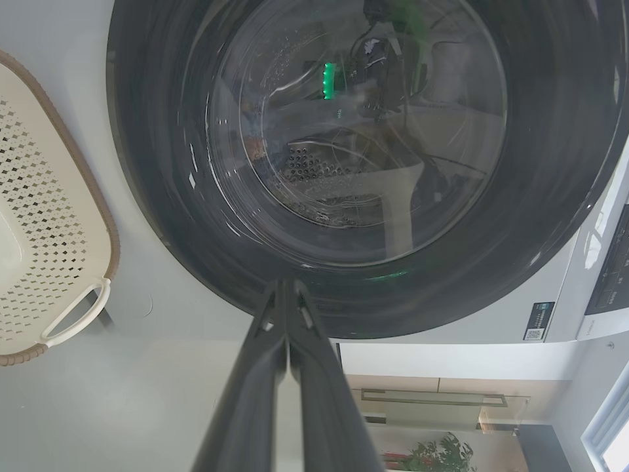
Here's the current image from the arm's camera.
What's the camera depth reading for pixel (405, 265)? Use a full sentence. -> Pixel (405, 265) lies at roughly 38.6 cm from the camera.
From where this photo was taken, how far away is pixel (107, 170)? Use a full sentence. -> Pixel (107, 170) appears at a camera distance of 37.4 cm.
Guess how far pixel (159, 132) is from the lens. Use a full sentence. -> Along the camera's viewing axis, pixel (159, 132) is 31.7 cm out.
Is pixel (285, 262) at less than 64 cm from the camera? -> yes
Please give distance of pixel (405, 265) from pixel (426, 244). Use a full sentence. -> The vector from pixel (405, 265) to pixel (426, 244) has a length of 3.3 cm.
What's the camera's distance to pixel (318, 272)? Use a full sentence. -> From the lens, pixel (318, 272) is about 40.3 cm away.
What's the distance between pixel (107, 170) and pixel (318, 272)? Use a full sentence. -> The straight-line distance between pixel (107, 170) and pixel (318, 272) is 29.2 cm.
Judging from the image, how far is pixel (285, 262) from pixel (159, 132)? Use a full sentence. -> Going straight from pixel (285, 262) to pixel (159, 132) covers 20.6 cm.
